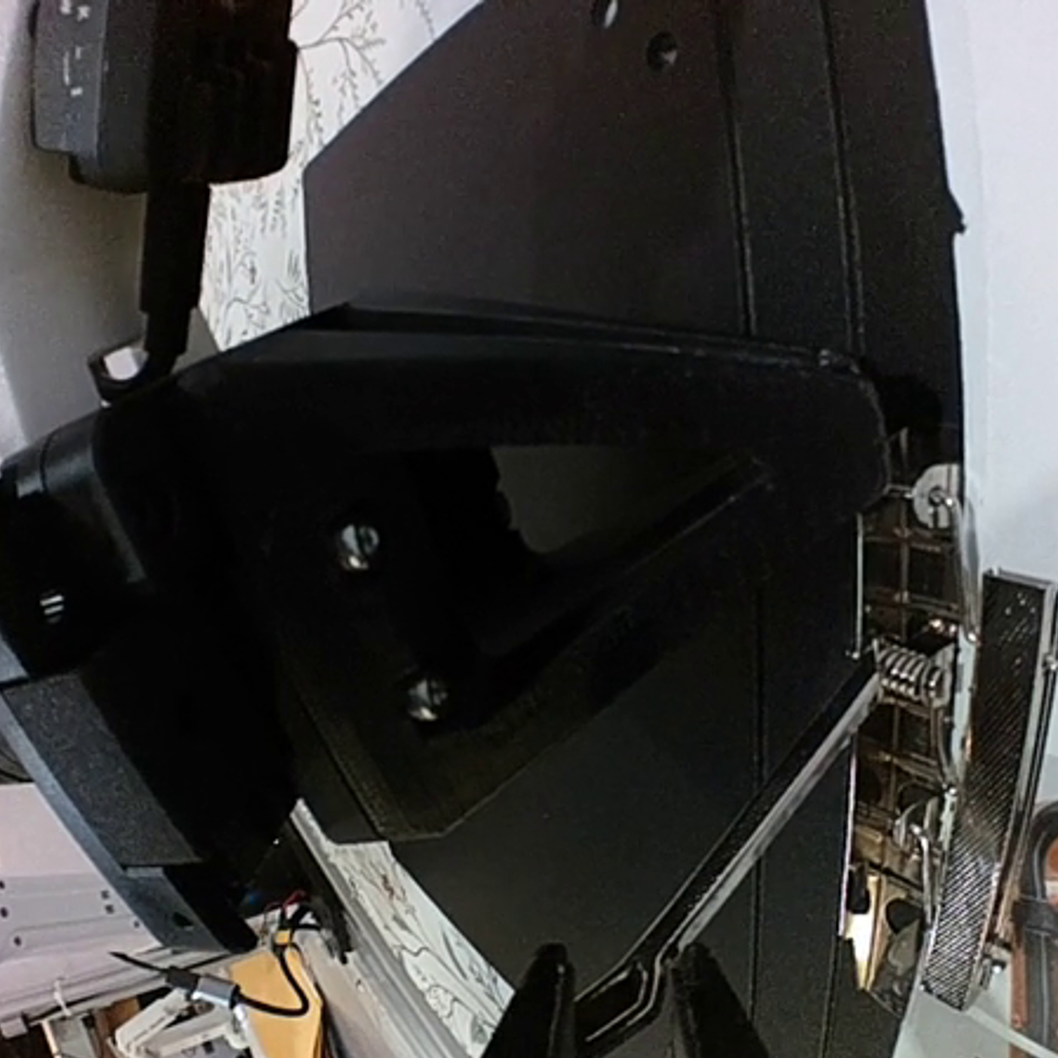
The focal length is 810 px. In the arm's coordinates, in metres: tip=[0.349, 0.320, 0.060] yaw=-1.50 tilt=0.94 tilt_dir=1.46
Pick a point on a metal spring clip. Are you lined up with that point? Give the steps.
Metal spring clip: at (920, 696)
Going straight down, the gripper lands at: (621, 976)
Gap right in the picture ~ 0.007 m
Gap up in the picture ~ 0.027 m
Picture right, in the arm's axes = (cos(yaw), sin(yaw)) = (cos(-1.50), sin(-1.50)) = (0.071, -0.997)
Picture up, in the arm's axes = (-sin(yaw), cos(yaw)) = (0.997, 0.071)
Move = gap right * picture right + gap up * picture up = 0.007 * (0.071, -0.997) + 0.027 * (0.997, 0.071) = (0.027, -0.005) m
Target = tip + move = (0.349, 0.320) + (0.027, -0.005) = (0.376, 0.315) m
Length of the move = sqrt(0.027**2 + (-0.005)**2) = 0.027 m
Lined up (within 0.02 m)? 0.027 >= 0.02, so no
